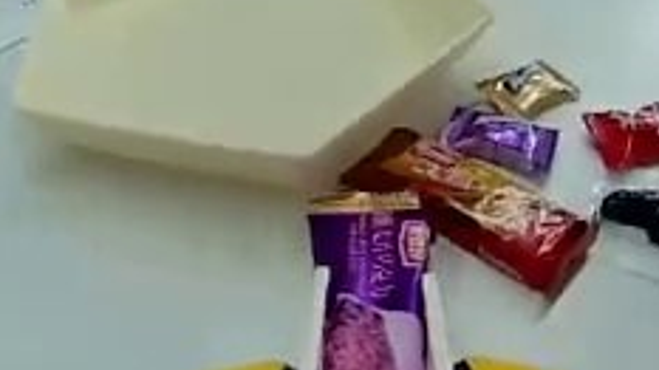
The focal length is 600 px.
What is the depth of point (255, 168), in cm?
18.9
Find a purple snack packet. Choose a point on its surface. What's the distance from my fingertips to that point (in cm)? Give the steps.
Where the fingertips would meet: pixel (359, 329), depth ≈ 12.4 cm
Purple snack packet: pixel (507, 142), depth ≈ 21.9 cm
Forward = object depth − fingertip depth = 21.9 − 12.4 = 9.5 cm
Right of the fingertips ≈ 5.3 cm
Down from the fingertips ≈ -3.4 cm
Distance = √(forward² + right² + down²) = √(9.5² + 5.3² + (-3.4)²) = 11.4 cm
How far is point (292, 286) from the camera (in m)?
0.180
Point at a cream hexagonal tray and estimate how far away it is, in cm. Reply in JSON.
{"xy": [250, 43], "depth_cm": 27.3}
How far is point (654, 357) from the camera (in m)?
0.158
